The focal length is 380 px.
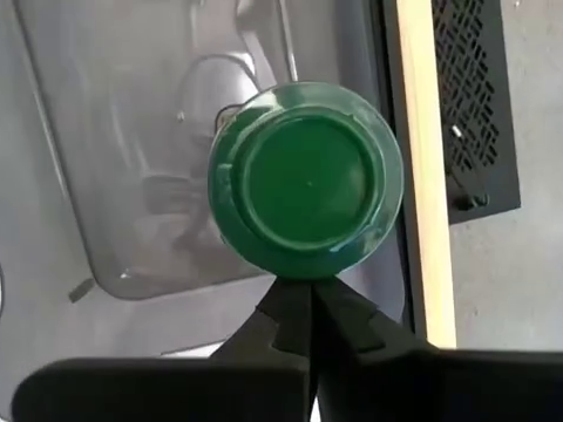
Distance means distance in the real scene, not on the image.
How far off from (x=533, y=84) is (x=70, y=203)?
1.249 metres

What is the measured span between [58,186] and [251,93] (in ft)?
0.349

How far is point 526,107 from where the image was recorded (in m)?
1.080

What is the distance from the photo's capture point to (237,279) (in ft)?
0.652

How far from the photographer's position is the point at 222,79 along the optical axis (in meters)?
0.182

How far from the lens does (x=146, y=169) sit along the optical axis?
7.28 inches

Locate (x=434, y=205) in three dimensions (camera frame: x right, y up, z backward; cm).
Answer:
(7.9, 0.3, -19.7)

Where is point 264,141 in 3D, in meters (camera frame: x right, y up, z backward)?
(-0.004, 0.015, -0.083)

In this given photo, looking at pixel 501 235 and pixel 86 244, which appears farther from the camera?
pixel 501 235

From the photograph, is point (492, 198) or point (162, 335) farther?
point (492, 198)

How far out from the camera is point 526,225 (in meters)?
1.135

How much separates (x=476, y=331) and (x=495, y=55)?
95.9cm

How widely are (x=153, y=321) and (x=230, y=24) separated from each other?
0.156 meters

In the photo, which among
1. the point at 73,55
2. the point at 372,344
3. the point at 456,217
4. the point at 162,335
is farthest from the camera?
the point at 456,217

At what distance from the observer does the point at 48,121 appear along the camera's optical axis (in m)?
0.177

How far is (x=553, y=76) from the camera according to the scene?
1076 millimetres

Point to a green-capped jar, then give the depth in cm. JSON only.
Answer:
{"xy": [306, 192], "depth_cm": 8.6}

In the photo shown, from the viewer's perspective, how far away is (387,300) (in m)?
0.204
